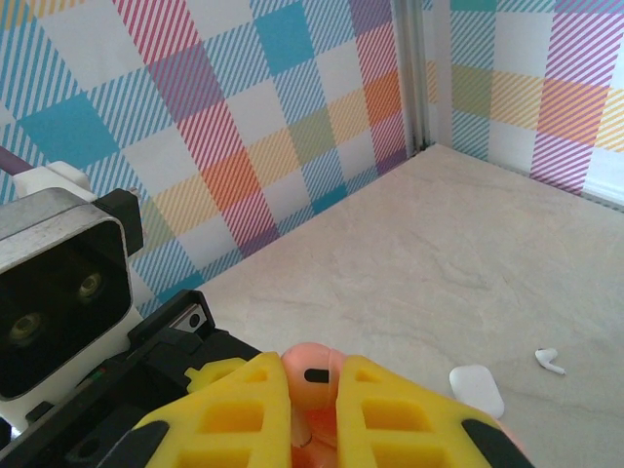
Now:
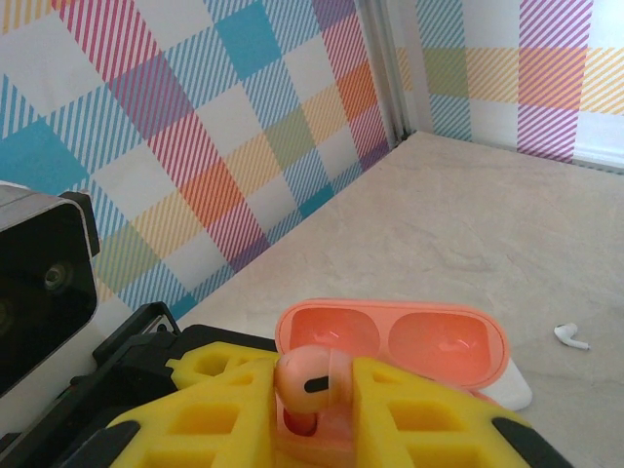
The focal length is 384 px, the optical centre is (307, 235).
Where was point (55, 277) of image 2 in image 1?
on the gripper
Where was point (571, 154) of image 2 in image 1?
[581, 187]
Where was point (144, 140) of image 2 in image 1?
[174, 123]
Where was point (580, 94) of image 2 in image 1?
[597, 130]
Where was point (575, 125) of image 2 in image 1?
[588, 159]
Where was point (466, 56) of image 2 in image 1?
[493, 78]
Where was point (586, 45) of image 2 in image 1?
[608, 85]
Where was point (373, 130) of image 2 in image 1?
[394, 137]
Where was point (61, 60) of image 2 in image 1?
[108, 40]
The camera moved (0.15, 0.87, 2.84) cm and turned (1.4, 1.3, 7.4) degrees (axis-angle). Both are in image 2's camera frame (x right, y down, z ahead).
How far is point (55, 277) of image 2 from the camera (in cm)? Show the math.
Same point in image 1: it moves with the camera, so can't triangulate
Estimated depth: about 10.0 cm
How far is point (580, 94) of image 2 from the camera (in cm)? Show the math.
Same point in image 1: (597, 130)
Lens distortion: small
With the camera's turn undone = (597, 130) rotated by (-1.4, -1.3, -7.4) degrees = (567, 107)
Shift in x = 567 - 580 = -13 px
Pixels from centre = 567 - 307 = 260 px
Depth = (focal length * move right - pixels from centre * move ahead) / shift = (384 * 0.15 - 260 * 2.84) / (-13) = (57.6 - 738.4) / (-13) = -680.8 / (-13) = 52.4 cm
